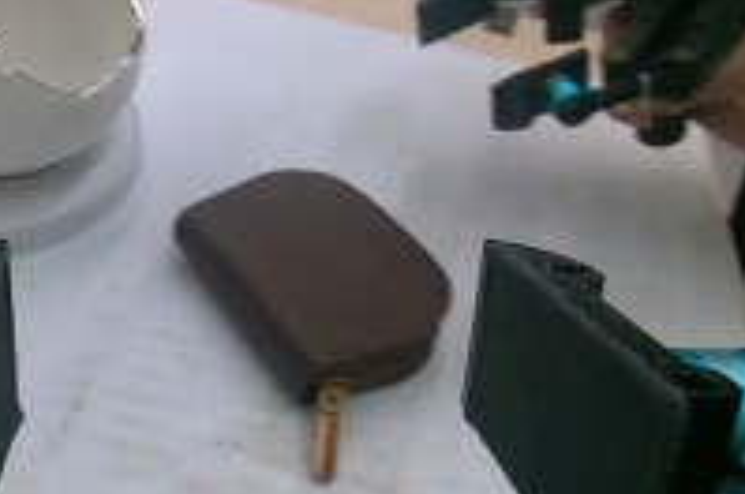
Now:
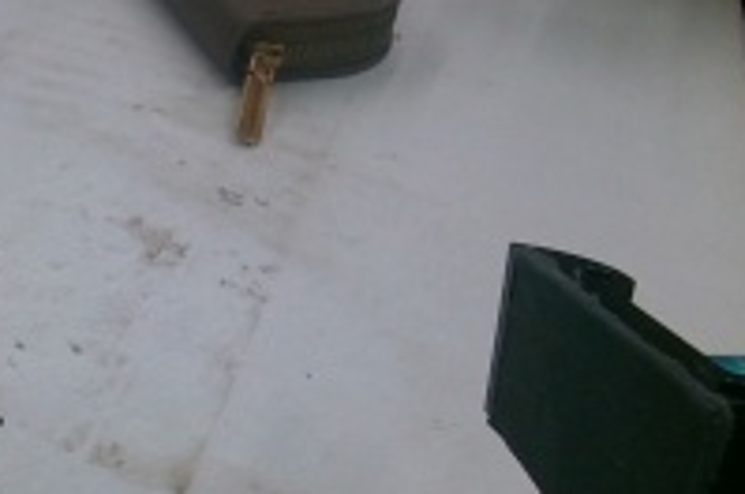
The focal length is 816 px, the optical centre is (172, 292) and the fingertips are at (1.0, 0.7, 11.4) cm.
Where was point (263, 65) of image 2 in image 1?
[333, 399]
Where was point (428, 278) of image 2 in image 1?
out of view
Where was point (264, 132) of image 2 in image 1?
[337, 466]
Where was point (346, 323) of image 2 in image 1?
out of view
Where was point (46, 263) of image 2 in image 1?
out of view
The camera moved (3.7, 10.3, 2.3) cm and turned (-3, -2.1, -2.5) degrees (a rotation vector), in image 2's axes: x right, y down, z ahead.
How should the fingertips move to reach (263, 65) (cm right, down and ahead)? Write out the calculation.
Match in image 1: (333, 399)
Lens distortion: small
Corrected for the turn = (333, 399) rotated by (3, 2.1, 2.5) degrees = (359, 364)
Parallax in y = 364 - 65 = 299 px
Pixels from centre = 364 - 292 = 72 px
Depth = (focal length · move down - pixels from centre · move ahead) / parallax = (816 · 10.3 - 72 · 2.3) / 299 = (8404.8 - 165.6) / 299 = 8239.2 / 299 = 27.6 cm
Right of the camera = (x - centre x) · depth / focal length = (263 - 172) · 27.6 / 816 = 3.1 cm
Down from the camera = (y - centre y) · depth / focal length = (65 - 292) · 27.6 / 816 = -7.7 cm
Offset = (right, down, depth) - fingertips = (3.1, -7.7, 27.6) - (1.0, 0.7, 11.4) = (2.1, -8.4, 16.2) cm
If I closed now, would that point be between the fingertips? no
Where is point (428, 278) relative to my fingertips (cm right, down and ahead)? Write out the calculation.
Match in image 1: out of view, so can't triangulate
Depth by eye ≈ 23.4 cm
Right of the camera = (x - centre x) · depth / focal length = (428 - 172) · 23.4 / 816 = 7.3 cm
Down from the camera = (y - centre y) · depth / focal length = (278 - 292) · 23.4 / 816 = -0.4 cm
Offset = (right, down, depth) - fingertips = (7.3, -0.4, 23.4) - (1.0, 0.7, 11.4) = (6.3, -1.1, 12.0) cm
If I closed now, would that point be between the fingertips? no
